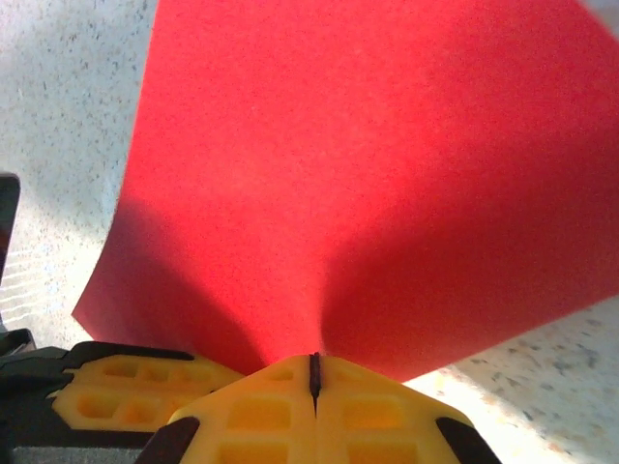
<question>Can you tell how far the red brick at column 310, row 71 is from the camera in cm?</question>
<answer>I can't see the red brick here.</answer>
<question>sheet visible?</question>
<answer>yes</answer>
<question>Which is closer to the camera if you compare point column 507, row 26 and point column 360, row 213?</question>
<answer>point column 507, row 26</answer>
